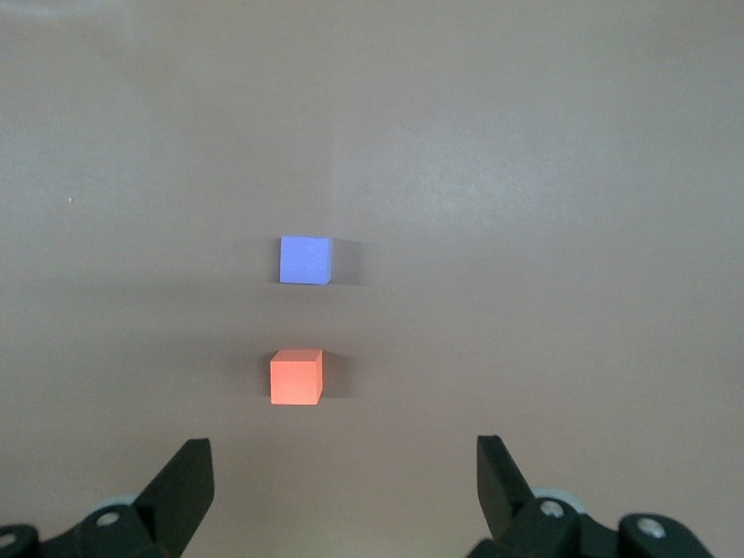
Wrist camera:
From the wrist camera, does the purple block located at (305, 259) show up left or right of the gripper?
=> Left, judging by the image.
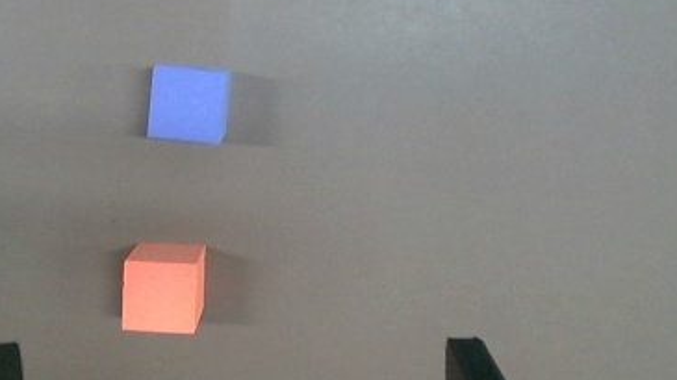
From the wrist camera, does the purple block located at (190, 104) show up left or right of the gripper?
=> Left, judging by the image.
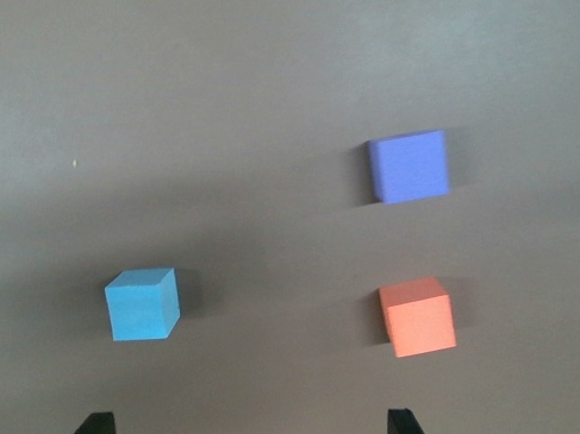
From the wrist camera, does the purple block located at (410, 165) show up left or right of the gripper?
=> Right, judging by the image.
